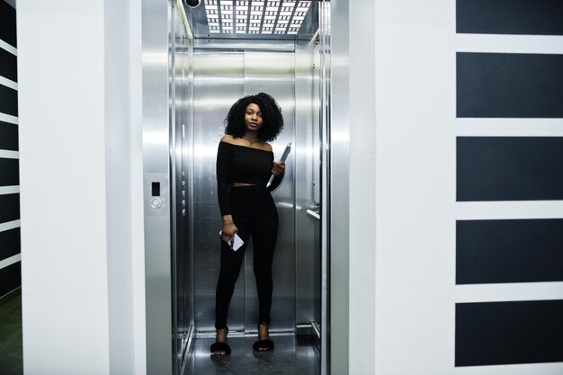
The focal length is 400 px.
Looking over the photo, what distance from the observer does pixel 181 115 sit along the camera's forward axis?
2312 millimetres

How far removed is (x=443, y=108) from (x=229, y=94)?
187 centimetres

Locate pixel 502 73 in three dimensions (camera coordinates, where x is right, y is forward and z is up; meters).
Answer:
(0.92, 1.65, 0.48)

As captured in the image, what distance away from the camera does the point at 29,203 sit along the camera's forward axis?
1483mm

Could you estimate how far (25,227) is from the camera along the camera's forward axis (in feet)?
4.87

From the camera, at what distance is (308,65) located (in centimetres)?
307

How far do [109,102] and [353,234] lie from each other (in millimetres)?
1169

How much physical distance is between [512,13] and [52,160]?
6.35 feet

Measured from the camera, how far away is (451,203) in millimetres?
1614

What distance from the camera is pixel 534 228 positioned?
168 centimetres

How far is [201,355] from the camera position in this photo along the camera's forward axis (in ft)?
8.78

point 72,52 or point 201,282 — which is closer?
point 72,52

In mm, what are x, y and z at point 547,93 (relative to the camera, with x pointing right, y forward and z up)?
(1125, 1676, 396)

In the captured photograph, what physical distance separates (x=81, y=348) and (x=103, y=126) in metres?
0.86

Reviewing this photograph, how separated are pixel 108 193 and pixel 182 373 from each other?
1.27 meters

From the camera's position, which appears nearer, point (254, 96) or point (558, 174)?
point (558, 174)

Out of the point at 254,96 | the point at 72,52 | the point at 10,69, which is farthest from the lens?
the point at 10,69

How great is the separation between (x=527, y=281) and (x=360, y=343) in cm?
76

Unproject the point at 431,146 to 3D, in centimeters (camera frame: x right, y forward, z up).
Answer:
(60, 160, 17)

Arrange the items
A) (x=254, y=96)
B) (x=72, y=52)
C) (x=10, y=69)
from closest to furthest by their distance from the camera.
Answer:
(x=72, y=52) → (x=254, y=96) → (x=10, y=69)

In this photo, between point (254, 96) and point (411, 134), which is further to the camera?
point (254, 96)

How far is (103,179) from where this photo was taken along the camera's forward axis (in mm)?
1510

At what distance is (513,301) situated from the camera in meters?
1.68
